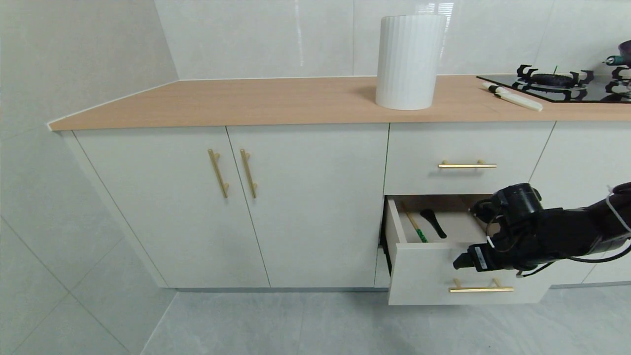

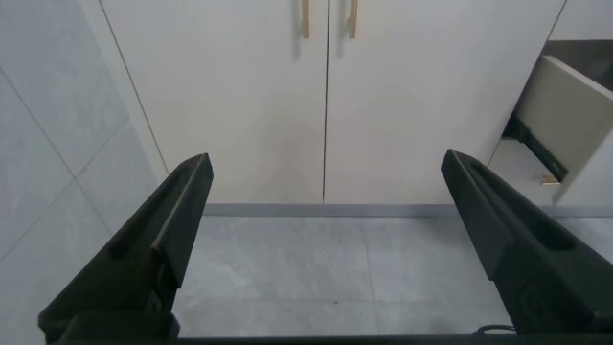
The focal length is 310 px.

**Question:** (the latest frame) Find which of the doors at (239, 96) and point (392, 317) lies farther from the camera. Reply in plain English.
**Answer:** Point (392, 317), it's more distant.

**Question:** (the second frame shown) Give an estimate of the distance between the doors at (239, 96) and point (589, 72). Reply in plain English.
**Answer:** Looks like 710 millimetres.

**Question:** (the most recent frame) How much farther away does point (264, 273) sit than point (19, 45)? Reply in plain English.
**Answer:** Approximately 448 millimetres.

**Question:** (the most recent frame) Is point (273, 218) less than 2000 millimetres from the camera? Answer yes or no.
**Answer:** yes

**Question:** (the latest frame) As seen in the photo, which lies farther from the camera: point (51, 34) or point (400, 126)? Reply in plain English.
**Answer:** Point (400, 126) is the more distant one.

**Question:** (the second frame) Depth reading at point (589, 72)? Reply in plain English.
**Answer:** About 617 millimetres.

